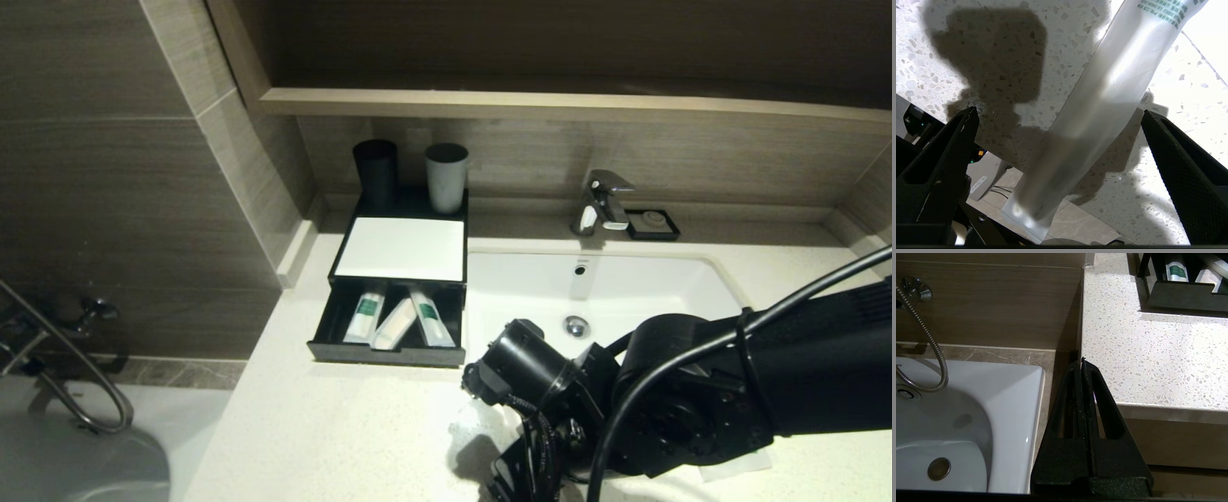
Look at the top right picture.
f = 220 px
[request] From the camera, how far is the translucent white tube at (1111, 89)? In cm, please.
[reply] about 11.9 centimetres
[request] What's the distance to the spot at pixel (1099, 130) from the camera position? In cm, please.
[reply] about 13.0 centimetres
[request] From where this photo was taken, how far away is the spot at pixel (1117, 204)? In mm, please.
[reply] about 180 millimetres
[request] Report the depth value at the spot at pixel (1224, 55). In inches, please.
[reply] about 5.0 inches
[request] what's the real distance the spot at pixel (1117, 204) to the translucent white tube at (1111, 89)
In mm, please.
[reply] about 104 millimetres
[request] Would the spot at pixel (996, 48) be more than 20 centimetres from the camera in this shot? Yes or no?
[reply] no
